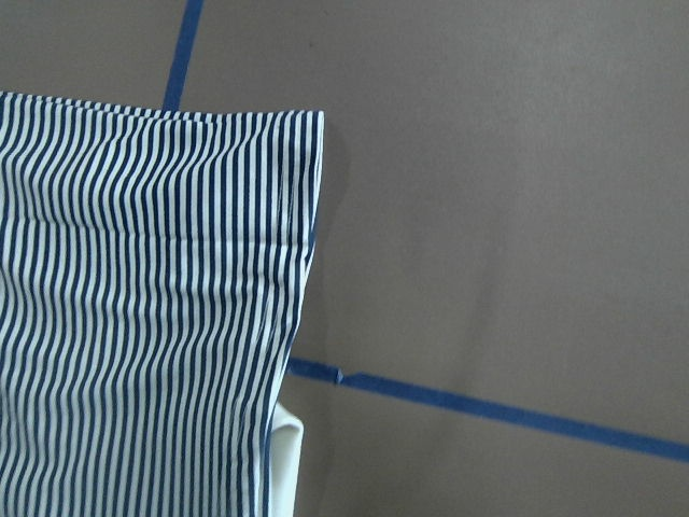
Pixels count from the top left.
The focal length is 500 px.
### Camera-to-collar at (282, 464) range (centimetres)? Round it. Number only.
27

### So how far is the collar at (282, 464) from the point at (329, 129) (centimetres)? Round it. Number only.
19

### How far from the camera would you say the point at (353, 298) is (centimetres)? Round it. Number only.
28

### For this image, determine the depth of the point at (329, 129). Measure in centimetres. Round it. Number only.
29

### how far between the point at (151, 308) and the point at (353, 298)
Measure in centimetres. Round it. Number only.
11

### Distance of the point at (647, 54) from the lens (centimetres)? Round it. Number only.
28

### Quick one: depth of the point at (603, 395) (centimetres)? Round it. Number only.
27

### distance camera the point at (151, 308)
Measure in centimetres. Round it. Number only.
28

